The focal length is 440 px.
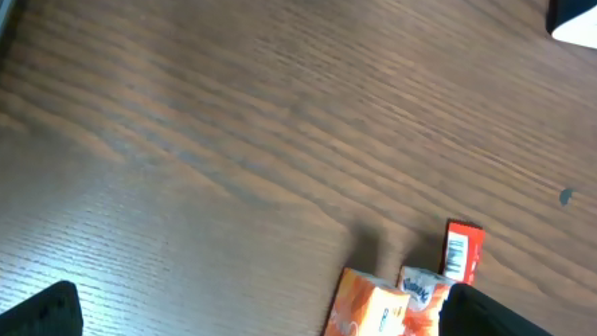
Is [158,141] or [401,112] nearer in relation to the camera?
[158,141]

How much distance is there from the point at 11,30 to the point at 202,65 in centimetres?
11.6

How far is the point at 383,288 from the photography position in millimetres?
271

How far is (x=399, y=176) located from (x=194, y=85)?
0.162 m

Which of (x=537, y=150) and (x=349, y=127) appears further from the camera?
(x=537, y=150)

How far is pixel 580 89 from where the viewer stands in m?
0.380

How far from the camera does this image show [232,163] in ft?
0.946

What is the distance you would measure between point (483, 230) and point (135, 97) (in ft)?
0.896

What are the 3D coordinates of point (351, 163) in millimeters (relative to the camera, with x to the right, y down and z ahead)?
(37, -4, 316)

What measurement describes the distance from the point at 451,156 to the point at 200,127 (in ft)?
0.622

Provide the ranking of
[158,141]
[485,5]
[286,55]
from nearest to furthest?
[158,141] → [286,55] → [485,5]

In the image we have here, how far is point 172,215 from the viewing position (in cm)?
27.7

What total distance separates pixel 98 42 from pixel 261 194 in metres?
0.142

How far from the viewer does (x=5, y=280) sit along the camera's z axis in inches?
9.69

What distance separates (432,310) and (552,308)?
0.152 metres

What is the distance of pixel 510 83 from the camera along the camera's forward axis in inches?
14.08

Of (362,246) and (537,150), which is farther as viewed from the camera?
(537,150)

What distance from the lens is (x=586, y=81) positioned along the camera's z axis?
1.254 feet

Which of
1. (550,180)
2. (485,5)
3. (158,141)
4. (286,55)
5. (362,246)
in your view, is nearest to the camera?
(158,141)

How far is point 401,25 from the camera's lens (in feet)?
1.067

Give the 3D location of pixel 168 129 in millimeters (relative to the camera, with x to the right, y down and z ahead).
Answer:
(-84, -25, 274)

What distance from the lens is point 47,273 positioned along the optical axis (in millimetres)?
254

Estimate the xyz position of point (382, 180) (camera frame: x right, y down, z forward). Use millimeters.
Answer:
(60, 9, 324)
